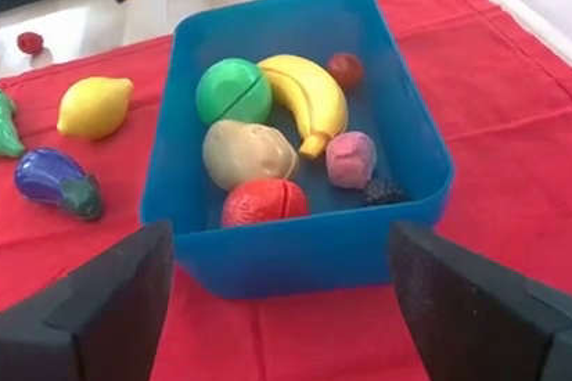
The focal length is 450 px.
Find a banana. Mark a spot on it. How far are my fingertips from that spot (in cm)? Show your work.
Where the fingertips would meet: pixel (288, 246), depth ≈ 10.9 cm
Banana: pixel (308, 93), depth ≈ 27.4 cm
Forward = object depth - fingertip depth = 27.4 - 10.9 = 16.5 cm
Right of the fingertips ≈ 2.8 cm
Down from the fingertips ≈ -6.5 cm
Straight-line distance = √(forward² + right² + down²) = √(16.5² + 2.8² + (-6.5)²) = 18.0 cm
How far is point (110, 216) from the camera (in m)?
0.281
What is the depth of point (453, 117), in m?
0.276
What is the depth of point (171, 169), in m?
0.222
